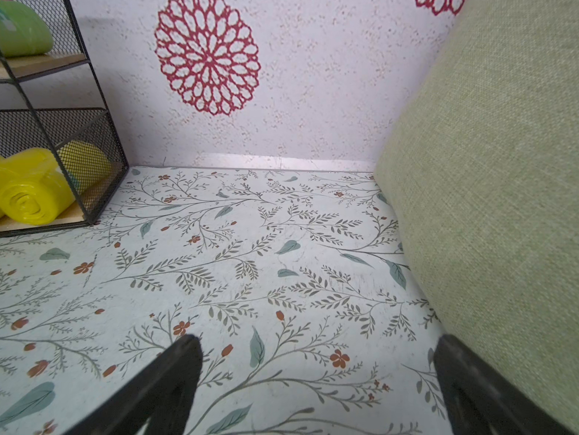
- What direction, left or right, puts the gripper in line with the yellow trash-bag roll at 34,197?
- Left
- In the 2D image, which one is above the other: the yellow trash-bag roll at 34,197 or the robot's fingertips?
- The yellow trash-bag roll at 34,197
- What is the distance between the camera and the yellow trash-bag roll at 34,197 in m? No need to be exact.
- 0.28 metres
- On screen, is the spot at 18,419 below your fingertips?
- Yes
